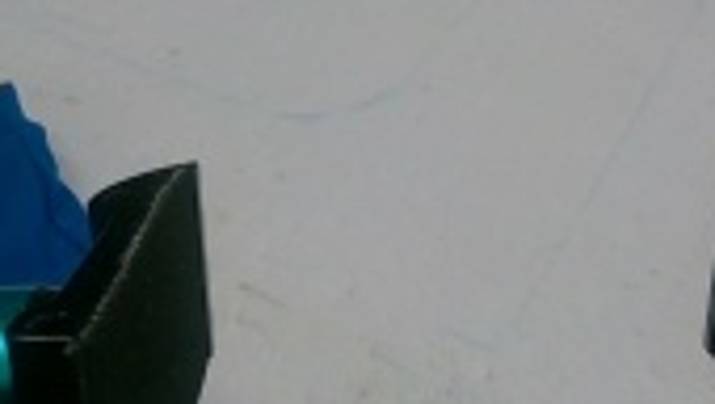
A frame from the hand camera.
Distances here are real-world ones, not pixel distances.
The direct distance between the point at (x=574, y=220) and the point at (x=519, y=246) works out to 1.9 cm.
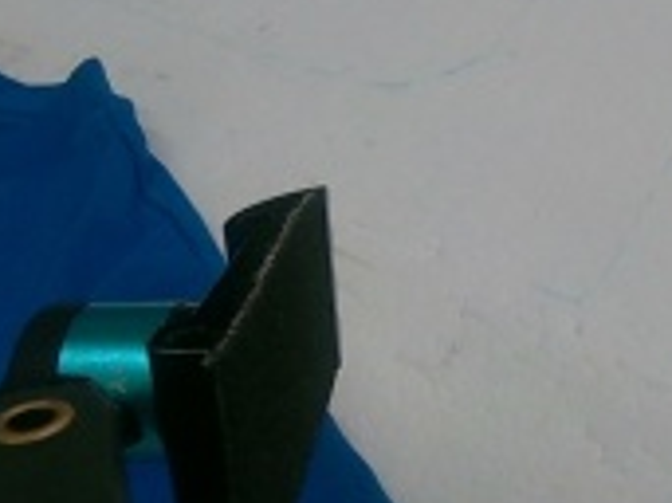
The direct distance between the point at (x=332, y=119) and the point at (x=45, y=13) works out to 12.8 cm.
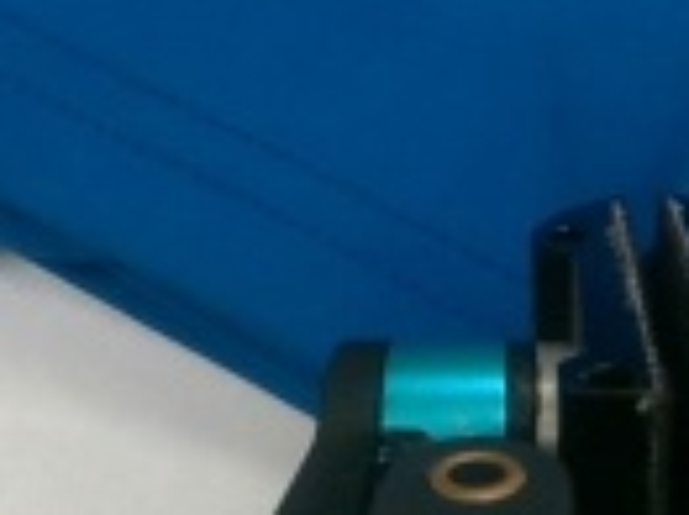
The direct distance between the point at (x=76, y=407) and the point at (x=170, y=44) works out to 4.5 cm.
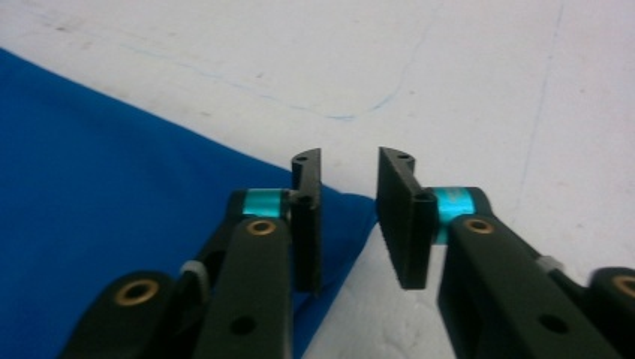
The direct distance between the point at (x=282, y=71) and the point at (x=571, y=210) works out to 16.0 cm.
